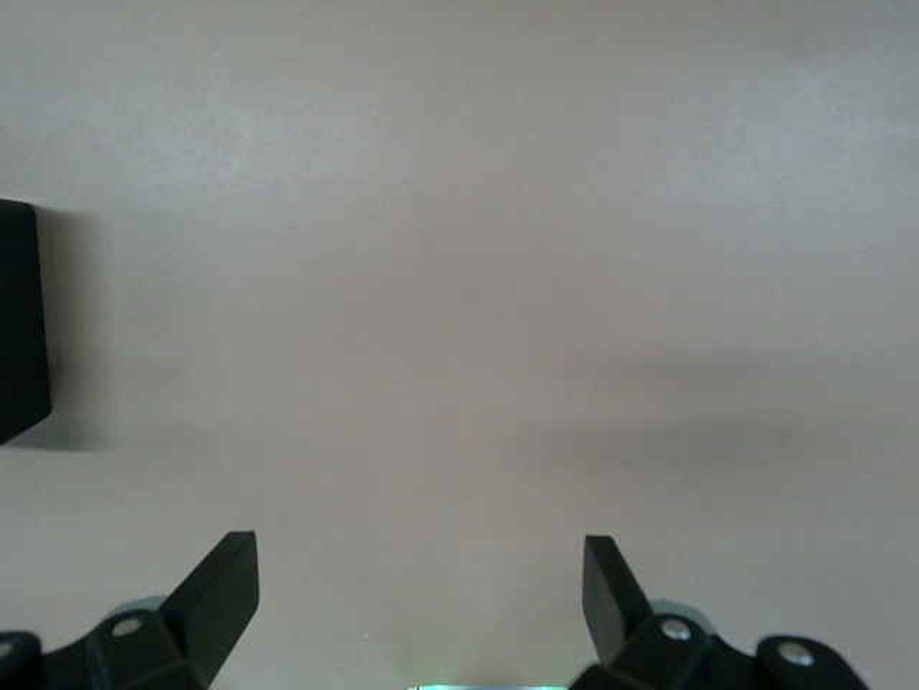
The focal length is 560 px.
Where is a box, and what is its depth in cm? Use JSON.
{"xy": [16, 325], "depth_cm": 50.9}
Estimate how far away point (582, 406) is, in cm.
58.3
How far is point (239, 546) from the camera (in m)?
0.14
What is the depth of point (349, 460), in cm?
59.1
